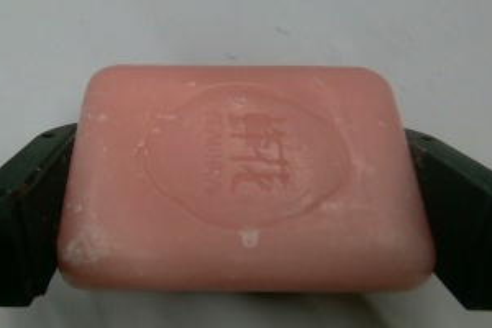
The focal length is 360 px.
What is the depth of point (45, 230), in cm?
7.1
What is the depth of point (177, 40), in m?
0.13
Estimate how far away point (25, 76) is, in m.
0.12
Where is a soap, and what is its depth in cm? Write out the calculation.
Pixel: (243, 191)
Endpoints: (69, 178), (414, 178)
Span in the image = 414 - 69 = 345 px
Physical span: about 7.2 cm
Distance = focal length * physical span / span in the image = 360 * 7.2 / 345 = 7.5 cm
